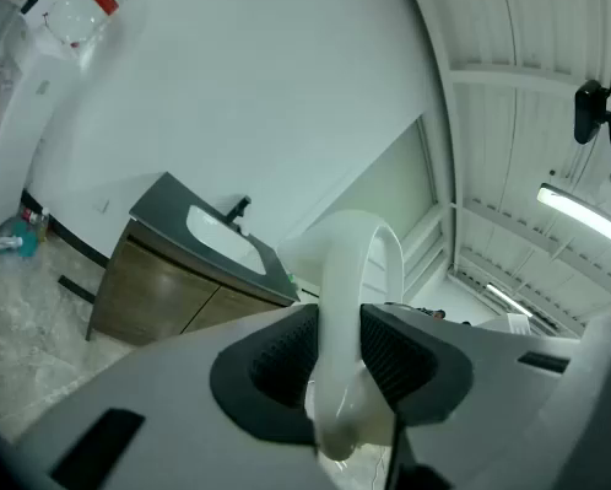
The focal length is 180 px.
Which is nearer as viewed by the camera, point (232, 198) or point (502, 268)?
point (232, 198)

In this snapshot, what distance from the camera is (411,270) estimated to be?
10.342 ft

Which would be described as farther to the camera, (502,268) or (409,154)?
(502,268)

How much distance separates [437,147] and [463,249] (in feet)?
10.329

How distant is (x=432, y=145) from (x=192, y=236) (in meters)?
2.187

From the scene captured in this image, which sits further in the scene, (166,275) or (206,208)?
(206,208)

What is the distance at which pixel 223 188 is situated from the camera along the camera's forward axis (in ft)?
3.026

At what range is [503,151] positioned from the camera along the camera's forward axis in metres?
1.055

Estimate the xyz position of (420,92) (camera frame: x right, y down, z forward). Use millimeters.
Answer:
(885, -1203, 991)

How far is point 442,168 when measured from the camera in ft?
5.516

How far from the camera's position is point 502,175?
126.2 centimetres

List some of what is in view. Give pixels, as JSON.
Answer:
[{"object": "soap dish", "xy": [358, 265]}]

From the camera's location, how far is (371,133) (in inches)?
41.89

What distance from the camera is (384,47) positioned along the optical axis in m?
0.706

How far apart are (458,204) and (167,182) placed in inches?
123.96

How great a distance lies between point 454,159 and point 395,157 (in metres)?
0.787

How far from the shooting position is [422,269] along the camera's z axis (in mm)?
3057

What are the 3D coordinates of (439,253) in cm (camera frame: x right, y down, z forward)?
(295.9, 27.8, 349.7)
